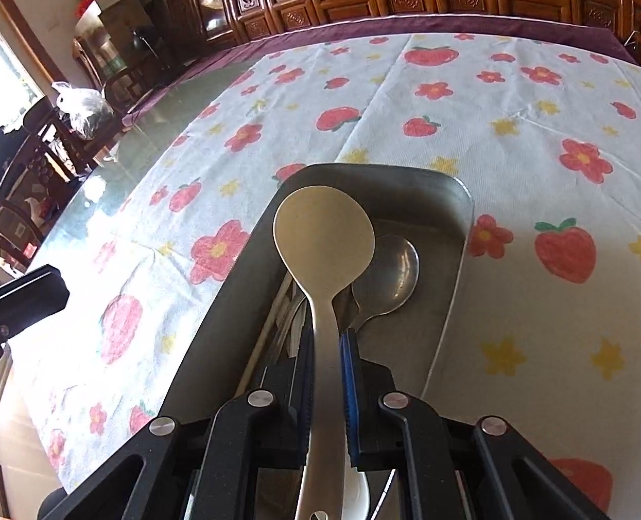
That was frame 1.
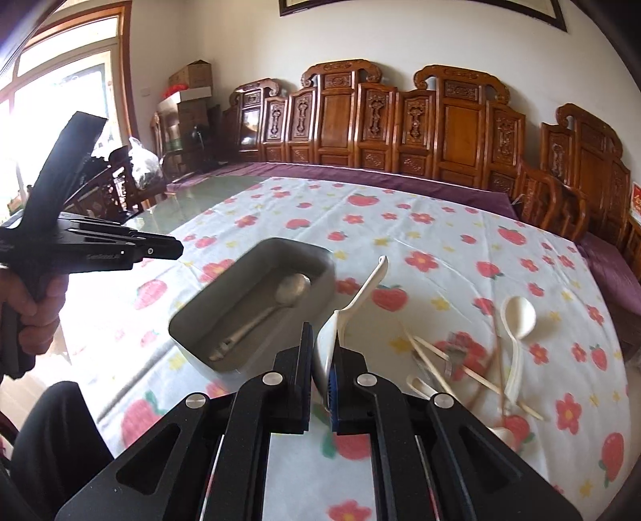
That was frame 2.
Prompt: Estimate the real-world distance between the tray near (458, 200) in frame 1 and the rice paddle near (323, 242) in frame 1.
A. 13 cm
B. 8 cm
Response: B.

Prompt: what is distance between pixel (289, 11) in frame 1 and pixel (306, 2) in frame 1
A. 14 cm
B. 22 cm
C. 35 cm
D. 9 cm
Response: D.

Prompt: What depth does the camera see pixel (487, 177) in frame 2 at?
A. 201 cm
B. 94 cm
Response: B.

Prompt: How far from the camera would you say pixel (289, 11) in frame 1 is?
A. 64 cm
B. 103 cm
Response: B.

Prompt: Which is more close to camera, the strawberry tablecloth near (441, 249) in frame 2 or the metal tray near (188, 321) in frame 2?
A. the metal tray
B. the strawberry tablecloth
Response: A.

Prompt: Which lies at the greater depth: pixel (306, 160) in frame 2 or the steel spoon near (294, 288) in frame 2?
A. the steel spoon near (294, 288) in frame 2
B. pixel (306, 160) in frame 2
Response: B.

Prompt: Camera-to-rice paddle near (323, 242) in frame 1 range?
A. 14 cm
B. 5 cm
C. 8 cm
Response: A.

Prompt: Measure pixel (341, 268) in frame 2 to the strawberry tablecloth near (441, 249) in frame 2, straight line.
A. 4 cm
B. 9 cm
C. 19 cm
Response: C.

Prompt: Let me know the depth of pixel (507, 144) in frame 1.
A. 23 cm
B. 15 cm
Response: A.

